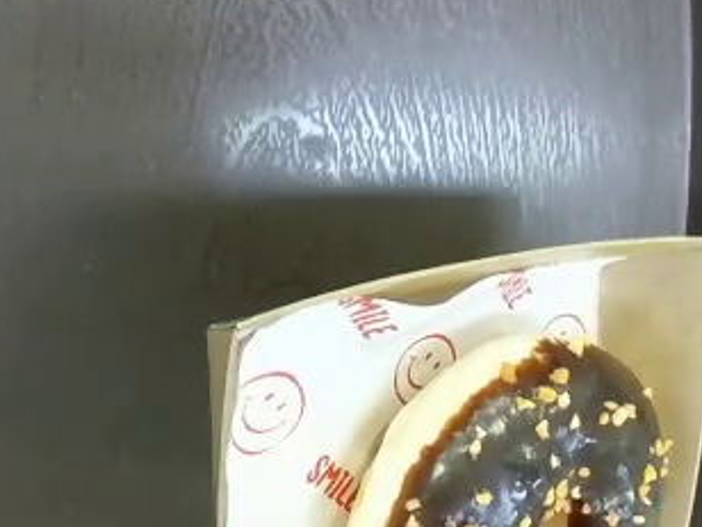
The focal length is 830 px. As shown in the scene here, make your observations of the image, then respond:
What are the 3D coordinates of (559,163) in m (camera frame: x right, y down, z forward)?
(0.066, -0.032, 0.253)

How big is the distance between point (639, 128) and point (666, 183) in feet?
0.068

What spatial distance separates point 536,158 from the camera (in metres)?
0.252

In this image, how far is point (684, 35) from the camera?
25.3 centimetres

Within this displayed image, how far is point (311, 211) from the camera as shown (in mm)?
243

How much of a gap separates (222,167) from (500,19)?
0.312ft

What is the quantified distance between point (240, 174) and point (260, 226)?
0.017m

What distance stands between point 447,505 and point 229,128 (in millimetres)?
127

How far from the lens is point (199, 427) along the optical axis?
25.0cm

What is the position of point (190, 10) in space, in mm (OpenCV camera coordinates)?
(-44, -73, 226)

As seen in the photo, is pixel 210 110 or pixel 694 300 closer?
pixel 694 300

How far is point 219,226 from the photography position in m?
0.239

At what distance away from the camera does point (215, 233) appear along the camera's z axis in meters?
0.239

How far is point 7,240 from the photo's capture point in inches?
9.02

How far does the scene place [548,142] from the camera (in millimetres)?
251

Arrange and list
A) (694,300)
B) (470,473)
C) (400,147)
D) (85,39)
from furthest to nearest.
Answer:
1. (400,147)
2. (85,39)
3. (694,300)
4. (470,473)

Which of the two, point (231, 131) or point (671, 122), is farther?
point (671, 122)
